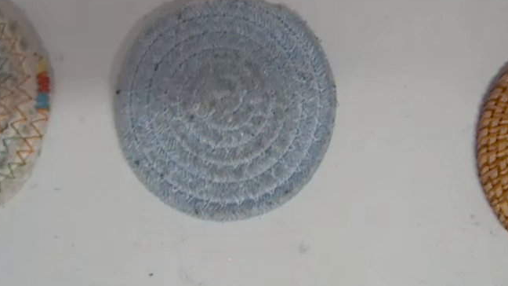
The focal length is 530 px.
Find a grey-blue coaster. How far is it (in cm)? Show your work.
Pixel: (224, 108)
Edges: (117, 69), (329, 143)
Size in pixels = sqrt((329 - 117)**2 + (143 - 69)**2) = 225 px
Physical size ~ 10.8 cm
Depth = focal length * physical size / size in pixels = 530 * 10.8 / 225 = 25.4 cm
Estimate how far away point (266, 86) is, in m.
0.259
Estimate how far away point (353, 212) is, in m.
0.262
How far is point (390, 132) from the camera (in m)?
0.271
